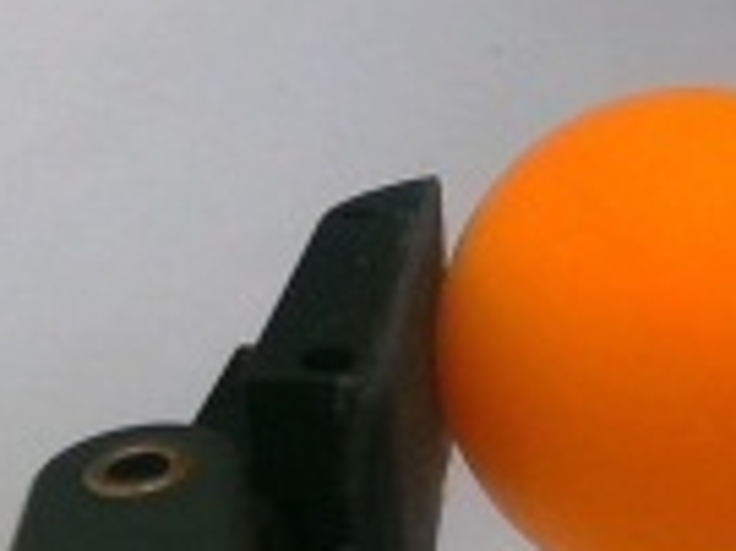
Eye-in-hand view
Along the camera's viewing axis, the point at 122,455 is eight centimetres out.
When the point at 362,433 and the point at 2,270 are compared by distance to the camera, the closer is the point at 362,433.
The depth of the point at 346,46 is thirty-nine centimetres.
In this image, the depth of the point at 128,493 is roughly eight centimetres.
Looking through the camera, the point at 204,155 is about thirty-five centimetres away.
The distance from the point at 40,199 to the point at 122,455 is twenty-six centimetres.
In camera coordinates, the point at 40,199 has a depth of thirty-three centimetres.
